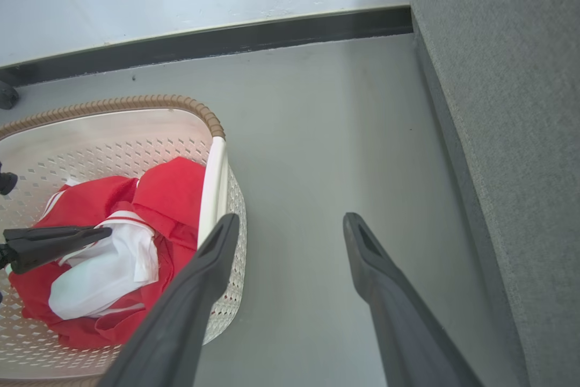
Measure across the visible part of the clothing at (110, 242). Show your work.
Real span ≈ 21.6 cm
Edges: (49, 328), (169, 161)
Span in pixels = sqrt((169 - 49)^2 + (328 - 161)^2) = 206 px
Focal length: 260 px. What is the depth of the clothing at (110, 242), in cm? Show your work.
Distance from the camera = focal length * real span / span in pixels = 260 * 21.6 / 206 = 27.3 cm
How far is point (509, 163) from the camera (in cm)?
16.2
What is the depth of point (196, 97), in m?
0.438
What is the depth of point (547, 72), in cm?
12.8
